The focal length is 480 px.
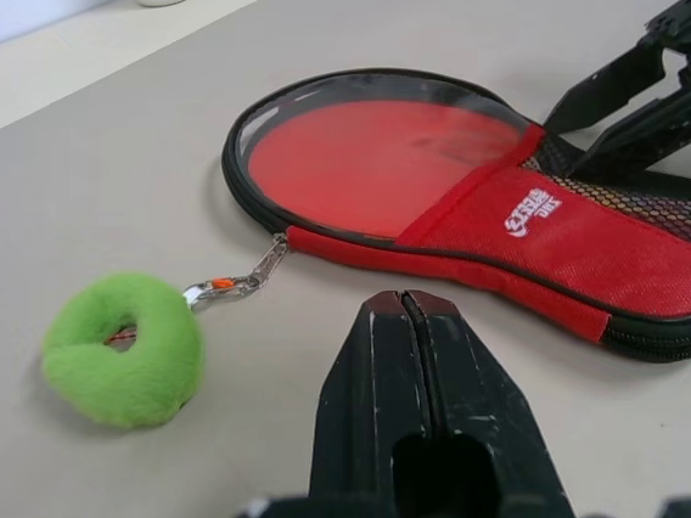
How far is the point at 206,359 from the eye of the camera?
189mm

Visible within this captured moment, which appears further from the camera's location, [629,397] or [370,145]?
[370,145]

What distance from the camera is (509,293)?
19.8cm

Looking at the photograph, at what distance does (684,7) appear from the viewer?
0.23 metres

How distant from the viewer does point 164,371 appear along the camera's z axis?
0.580ft

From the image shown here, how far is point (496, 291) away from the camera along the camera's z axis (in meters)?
0.20

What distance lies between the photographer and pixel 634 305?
177mm

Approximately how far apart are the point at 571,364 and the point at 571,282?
0.106ft

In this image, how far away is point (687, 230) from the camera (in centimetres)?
20.9

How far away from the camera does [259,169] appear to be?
0.867 feet

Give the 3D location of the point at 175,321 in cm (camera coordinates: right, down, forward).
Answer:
(-6.7, 2.5, 19.2)

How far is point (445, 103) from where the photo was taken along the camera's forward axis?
311mm

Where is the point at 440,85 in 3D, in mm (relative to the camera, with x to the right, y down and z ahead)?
(64, -117, 324)

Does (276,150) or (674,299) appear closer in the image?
(674,299)

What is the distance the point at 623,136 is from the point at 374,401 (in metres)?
0.22

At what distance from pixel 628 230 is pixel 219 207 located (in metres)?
0.20

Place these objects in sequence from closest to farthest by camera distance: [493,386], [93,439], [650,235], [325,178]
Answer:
[493,386], [93,439], [650,235], [325,178]

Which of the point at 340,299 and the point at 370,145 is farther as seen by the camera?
the point at 370,145

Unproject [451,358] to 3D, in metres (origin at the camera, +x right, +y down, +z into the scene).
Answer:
(0.015, 0.014, 0.068)

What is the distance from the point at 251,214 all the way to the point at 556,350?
0.509ft

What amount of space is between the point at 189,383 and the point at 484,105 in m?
0.24

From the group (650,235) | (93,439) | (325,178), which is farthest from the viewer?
(325,178)

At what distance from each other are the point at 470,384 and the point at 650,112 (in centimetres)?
21.7
